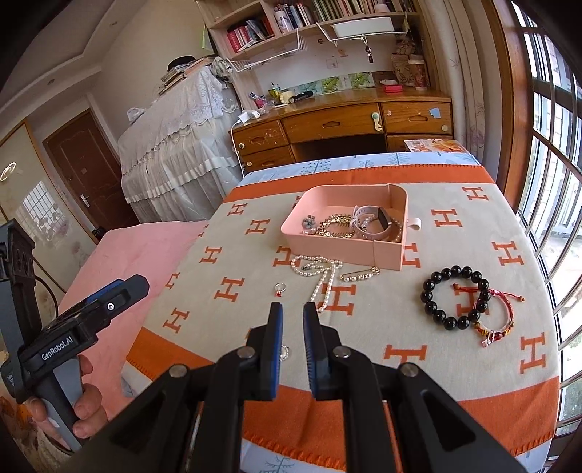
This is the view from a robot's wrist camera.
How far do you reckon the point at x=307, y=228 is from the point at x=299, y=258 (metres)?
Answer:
0.065 m
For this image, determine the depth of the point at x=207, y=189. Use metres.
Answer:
1.396 m
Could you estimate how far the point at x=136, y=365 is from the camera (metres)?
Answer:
0.286 m
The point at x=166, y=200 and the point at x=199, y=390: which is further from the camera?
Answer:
the point at x=166, y=200
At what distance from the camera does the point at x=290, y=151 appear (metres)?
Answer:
1.120 m
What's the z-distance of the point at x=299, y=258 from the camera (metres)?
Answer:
0.340 m
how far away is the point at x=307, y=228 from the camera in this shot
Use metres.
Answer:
0.378 m
